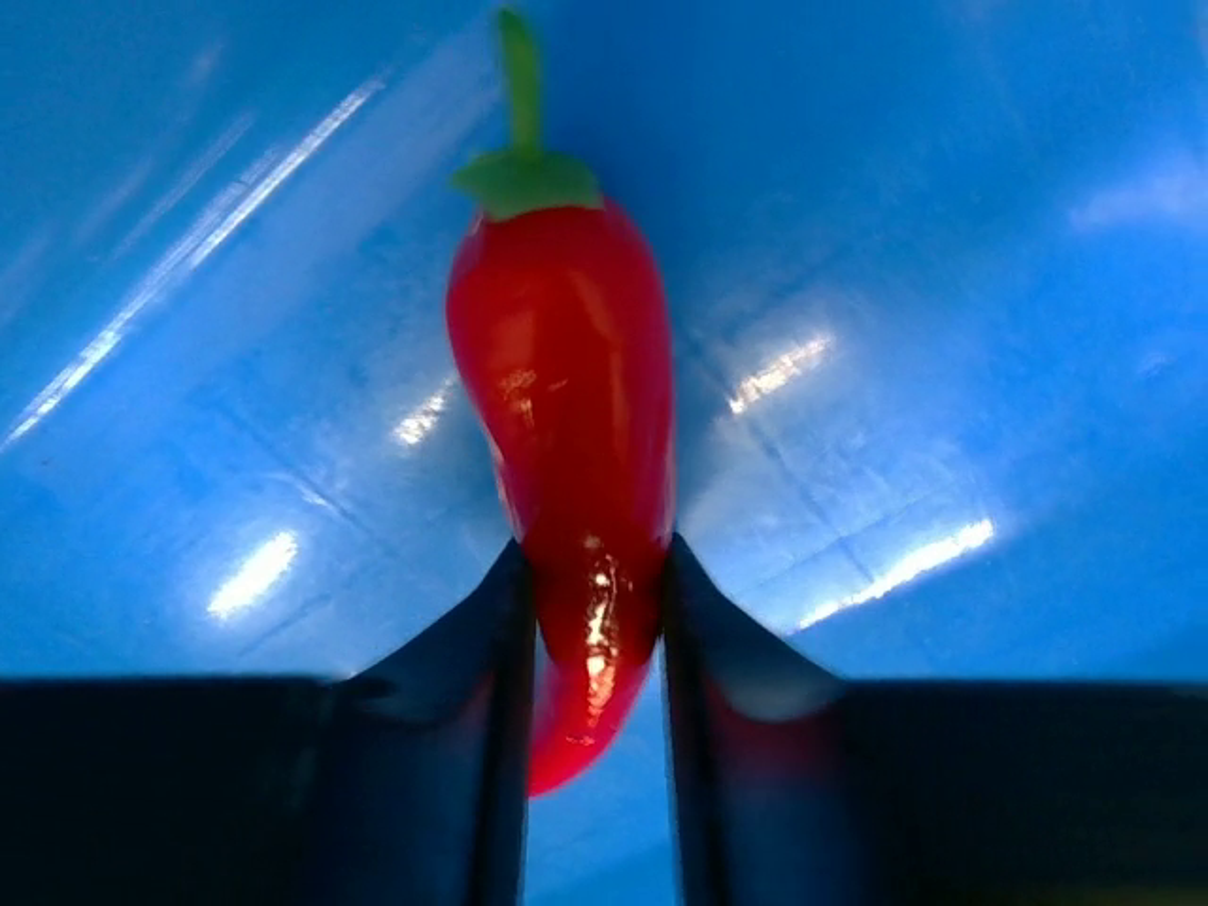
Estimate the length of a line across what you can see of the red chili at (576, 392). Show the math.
Actual size ≈ 3.0 cm
Opposite edges: (476, 410), (671, 376)
Size in pixels = √((671 − 476)² + (410 − 376)²) = 198 px
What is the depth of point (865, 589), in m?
0.162
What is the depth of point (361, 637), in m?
0.166
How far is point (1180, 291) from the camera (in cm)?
12.5
